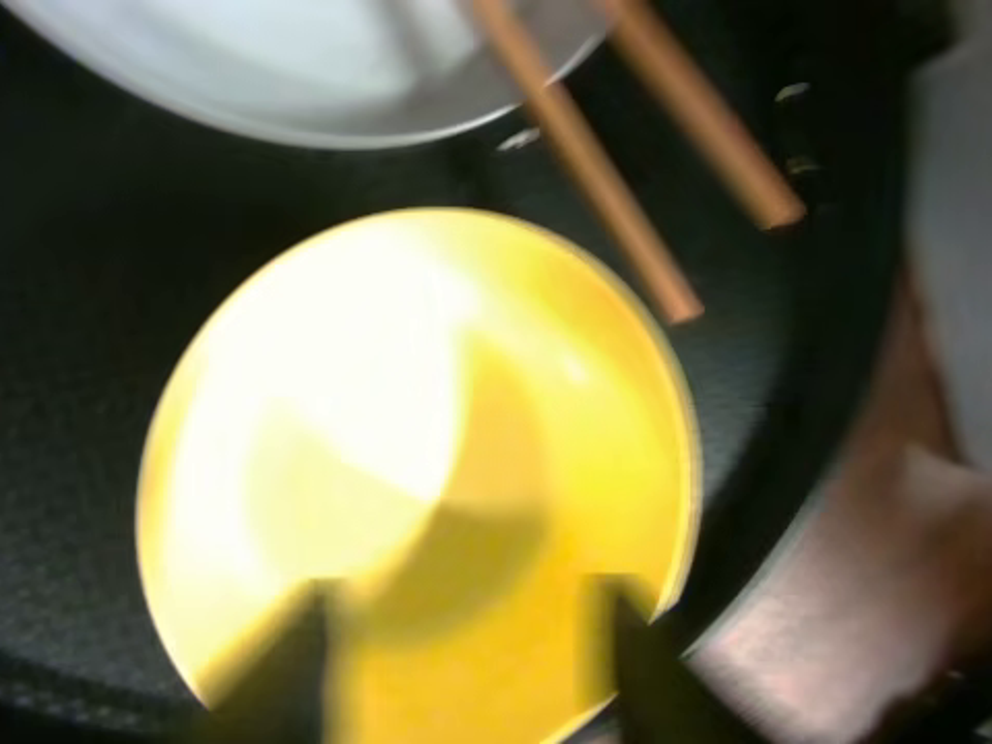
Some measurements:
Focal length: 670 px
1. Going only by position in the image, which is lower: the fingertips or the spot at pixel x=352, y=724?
the spot at pixel x=352, y=724
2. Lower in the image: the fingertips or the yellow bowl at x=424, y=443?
the fingertips
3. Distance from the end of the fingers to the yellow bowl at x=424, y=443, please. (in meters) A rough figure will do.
0.09 meters
